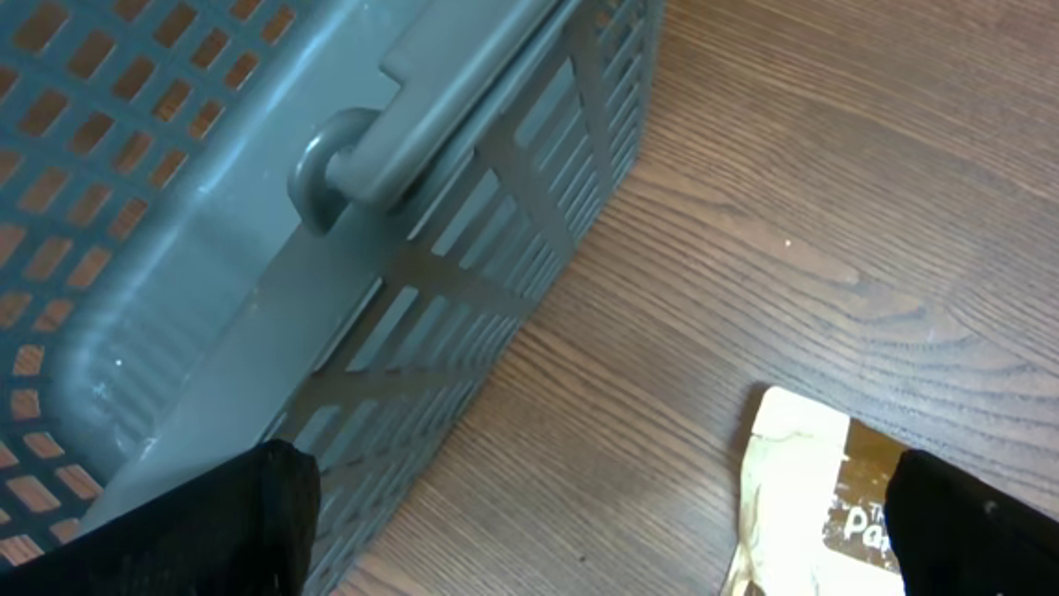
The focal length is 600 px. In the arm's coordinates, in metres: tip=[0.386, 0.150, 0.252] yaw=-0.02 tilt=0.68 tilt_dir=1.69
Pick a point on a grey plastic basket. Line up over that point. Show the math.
Grey plastic basket: at (199, 41)
Where the gripper would land: (642, 419)
Offset right in the picture ≈ -0.239 m
Offset up in the picture ≈ 0.203 m
Picture right, in the arm's axes = (cos(yaw), sin(yaw)) = (cos(-0.02), sin(-0.02)) = (1.000, -0.020)
Picture up, in the arm's axes = (-sin(yaw), cos(yaw)) = (0.020, 1.000)
Move = offset right · picture right + offset up · picture up = -0.239 · (1.000, -0.020) + 0.203 · (0.020, 1.000) = (-0.235, 0.208) m
New position = tip + move = (0.386, 0.150) + (-0.235, 0.208) = (0.151, 0.358) m
Distance to move = √((-0.235)² + 0.208²) = 0.314 m
Already lined up (within 0.02 m)? 0.314 ≥ 0.02, so no
